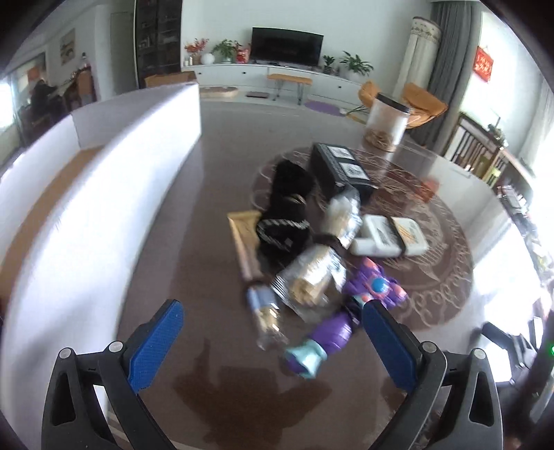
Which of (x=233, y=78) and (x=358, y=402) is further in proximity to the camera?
(x=233, y=78)

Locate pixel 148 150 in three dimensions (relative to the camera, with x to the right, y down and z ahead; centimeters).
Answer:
(-12.5, -9.3, 17.9)

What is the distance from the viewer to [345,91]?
208.2cm

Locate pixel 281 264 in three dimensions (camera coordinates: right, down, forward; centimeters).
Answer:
(0.9, 1.9, 17.6)

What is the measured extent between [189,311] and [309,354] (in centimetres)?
9.3

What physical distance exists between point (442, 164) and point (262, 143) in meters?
0.495

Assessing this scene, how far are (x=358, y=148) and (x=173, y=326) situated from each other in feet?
1.322

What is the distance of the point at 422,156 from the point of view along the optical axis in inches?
16.19

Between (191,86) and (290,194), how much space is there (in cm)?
24.5

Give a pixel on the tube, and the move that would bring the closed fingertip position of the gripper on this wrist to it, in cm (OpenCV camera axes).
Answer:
(255, 273), offset (-1.3, -0.8, 4.3)

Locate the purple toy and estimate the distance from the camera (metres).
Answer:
[350,312], 0.140 metres

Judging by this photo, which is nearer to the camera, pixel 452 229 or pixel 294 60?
pixel 452 229

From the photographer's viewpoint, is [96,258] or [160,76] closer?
[96,258]

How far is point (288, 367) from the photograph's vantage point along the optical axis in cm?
12.9

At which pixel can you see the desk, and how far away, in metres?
(194, 249), 0.185 metres

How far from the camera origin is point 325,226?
0.592 ft

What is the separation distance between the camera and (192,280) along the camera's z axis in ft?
0.547

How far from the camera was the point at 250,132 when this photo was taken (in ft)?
1.123

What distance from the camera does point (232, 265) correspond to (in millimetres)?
180

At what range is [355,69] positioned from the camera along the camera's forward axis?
6.174 ft
